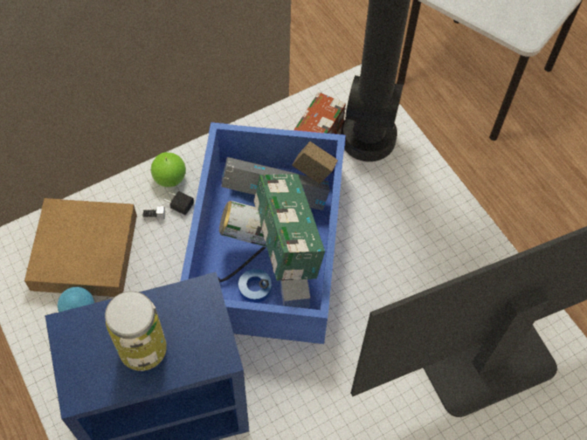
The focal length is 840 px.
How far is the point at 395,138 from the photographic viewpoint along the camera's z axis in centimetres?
170.9

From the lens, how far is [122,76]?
6.563 ft

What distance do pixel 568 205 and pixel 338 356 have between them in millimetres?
1525

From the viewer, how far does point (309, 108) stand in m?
1.692

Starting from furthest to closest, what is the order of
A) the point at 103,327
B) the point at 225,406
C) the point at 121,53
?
the point at 121,53 > the point at 225,406 > the point at 103,327

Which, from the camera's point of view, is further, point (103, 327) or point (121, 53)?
point (121, 53)

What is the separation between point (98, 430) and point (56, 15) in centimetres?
91.4

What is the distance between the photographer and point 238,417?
4.433 ft

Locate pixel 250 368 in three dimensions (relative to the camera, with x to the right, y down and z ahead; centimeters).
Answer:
(-7.7, 26.6, 149.4)

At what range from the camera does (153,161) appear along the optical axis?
1.646m

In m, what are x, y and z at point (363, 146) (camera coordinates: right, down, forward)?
(0.141, -0.149, 1.696)

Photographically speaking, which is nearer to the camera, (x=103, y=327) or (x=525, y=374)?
(x=103, y=327)

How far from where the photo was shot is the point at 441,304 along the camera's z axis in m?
1.159

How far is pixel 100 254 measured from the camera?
155.1 cm

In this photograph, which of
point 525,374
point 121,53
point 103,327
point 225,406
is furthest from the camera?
point 121,53

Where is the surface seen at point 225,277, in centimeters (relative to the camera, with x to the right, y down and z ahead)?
(-12.7, 10.7, 156.3)

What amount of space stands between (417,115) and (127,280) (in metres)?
1.627

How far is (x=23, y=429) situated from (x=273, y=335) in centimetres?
119.1

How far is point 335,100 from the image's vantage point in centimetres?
170.3

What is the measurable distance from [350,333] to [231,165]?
382 millimetres

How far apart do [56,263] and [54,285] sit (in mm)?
42

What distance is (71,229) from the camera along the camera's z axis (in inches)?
62.05
